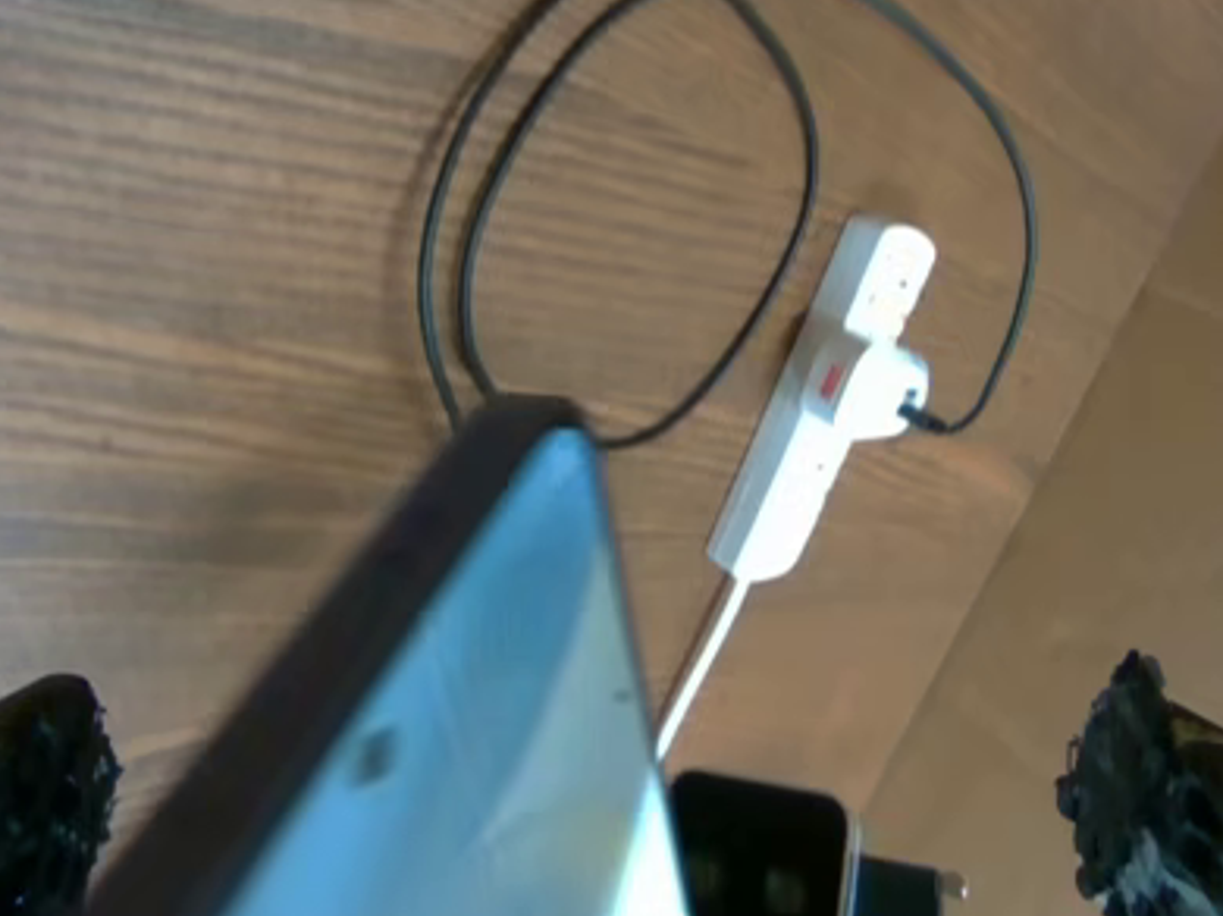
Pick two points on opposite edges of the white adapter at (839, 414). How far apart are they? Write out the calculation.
Real size ≈ 20.9 cm
Edge pixels: (769, 578), (920, 230)
Size in pixels = √((920 − 769)² + (578 − 230)²) = 379 px
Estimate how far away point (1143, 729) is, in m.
0.09
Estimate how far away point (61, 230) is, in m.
0.29
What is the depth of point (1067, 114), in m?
0.62
